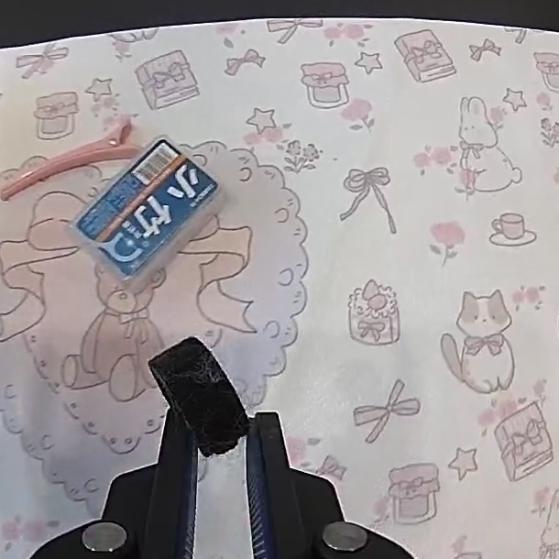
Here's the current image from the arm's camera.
A person stands in front of the camera, facing it. Which of their hands, left or right, is nearer to the pink hair clip? Answer: Right
If the pink hair clip must leave the photo by the nearest side, which way does it travel, right or left? Answer: Left
